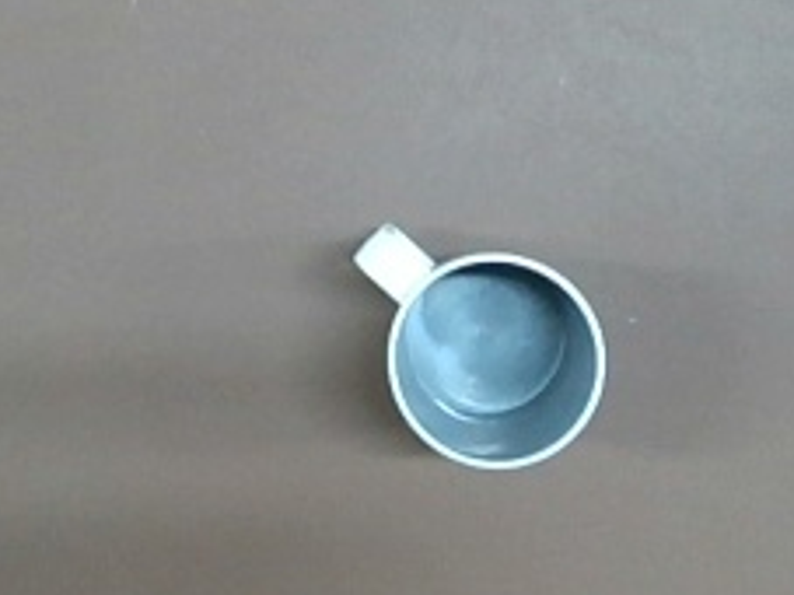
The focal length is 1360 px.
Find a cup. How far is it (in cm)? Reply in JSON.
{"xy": [491, 341], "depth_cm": 58.1}
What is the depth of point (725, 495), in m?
0.611
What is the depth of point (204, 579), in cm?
62.7
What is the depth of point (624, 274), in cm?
60.4
